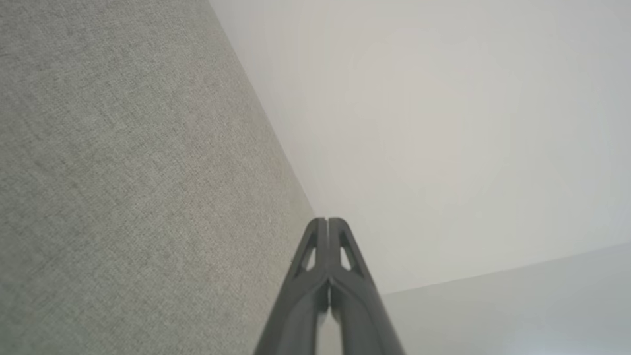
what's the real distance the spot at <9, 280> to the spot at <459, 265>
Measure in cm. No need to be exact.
80 centimetres or so.
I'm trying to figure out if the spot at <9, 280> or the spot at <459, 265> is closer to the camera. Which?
That would be the spot at <9, 280>.
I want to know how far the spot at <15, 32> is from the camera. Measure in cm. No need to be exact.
About 16 centimetres from the camera.
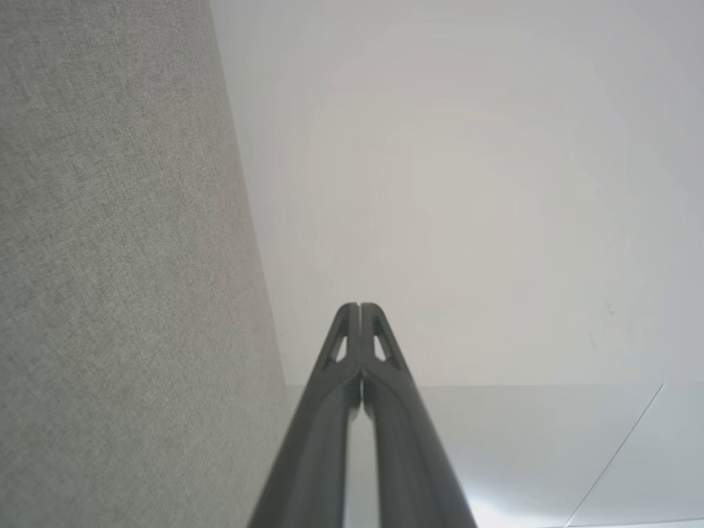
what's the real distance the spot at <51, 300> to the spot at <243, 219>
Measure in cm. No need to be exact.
24 centimetres or so.
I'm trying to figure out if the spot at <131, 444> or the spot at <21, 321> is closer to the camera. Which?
That would be the spot at <21, 321>.
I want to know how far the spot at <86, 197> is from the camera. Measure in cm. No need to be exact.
About 18 centimetres from the camera.
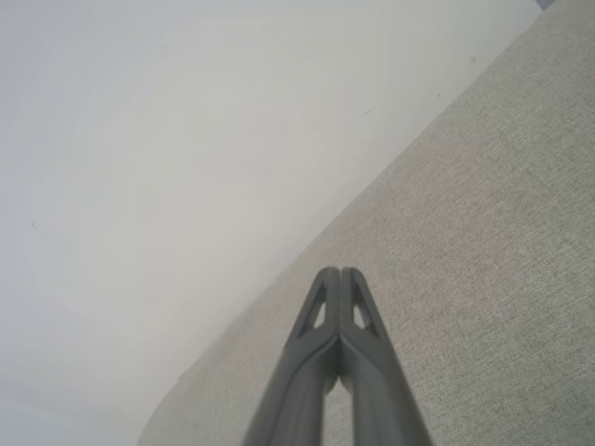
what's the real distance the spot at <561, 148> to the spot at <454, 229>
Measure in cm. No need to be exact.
8 centimetres or so.
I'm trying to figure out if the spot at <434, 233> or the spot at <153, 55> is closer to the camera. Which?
That would be the spot at <434, 233>.
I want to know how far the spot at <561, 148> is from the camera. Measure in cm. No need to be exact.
About 21 centimetres from the camera.
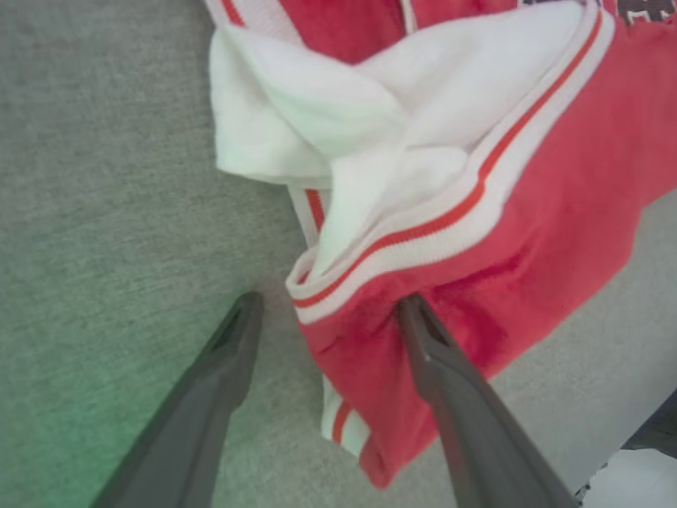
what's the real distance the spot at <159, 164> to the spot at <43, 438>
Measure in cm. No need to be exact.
9 centimetres or so.
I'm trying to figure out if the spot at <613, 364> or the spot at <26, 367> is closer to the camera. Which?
That would be the spot at <26, 367>.
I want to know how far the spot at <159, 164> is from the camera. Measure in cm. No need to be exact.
About 11 centimetres from the camera.
